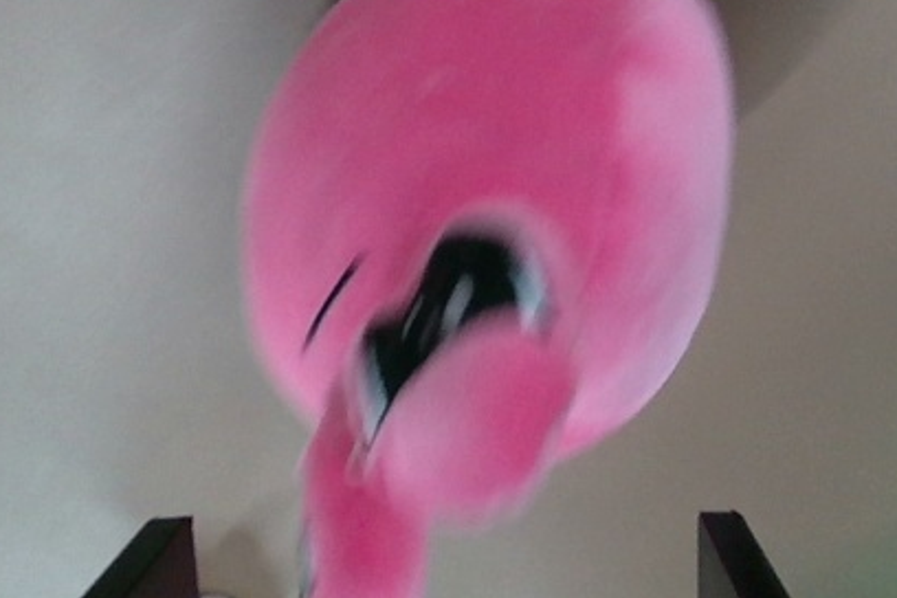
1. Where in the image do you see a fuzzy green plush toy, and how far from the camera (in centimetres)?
I can't see the fuzzy green plush toy here.
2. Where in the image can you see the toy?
(500,214)
